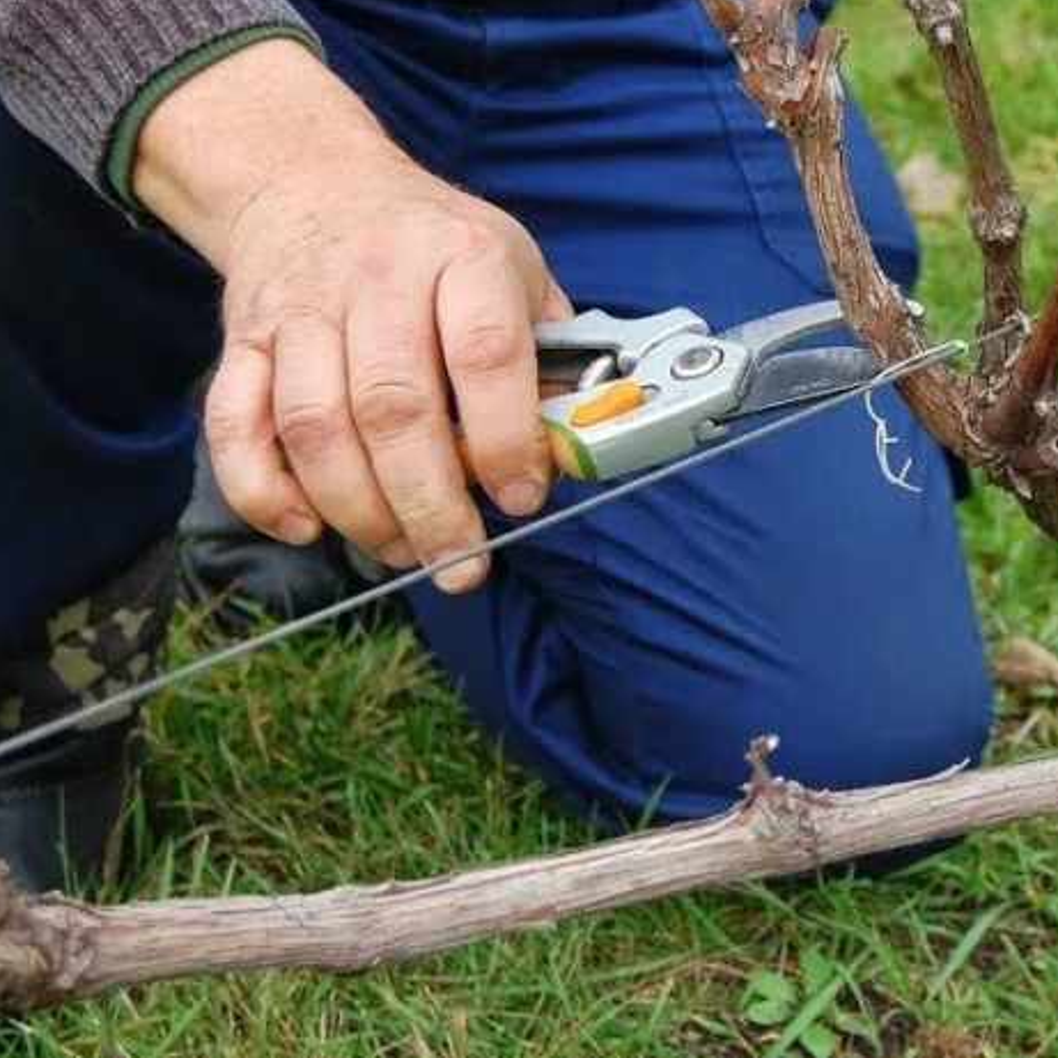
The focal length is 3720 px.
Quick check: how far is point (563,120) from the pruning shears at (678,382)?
1.9 ft.
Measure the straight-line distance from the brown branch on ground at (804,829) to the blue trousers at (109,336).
1.7 ft.
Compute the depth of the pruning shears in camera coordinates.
4.4 ft.
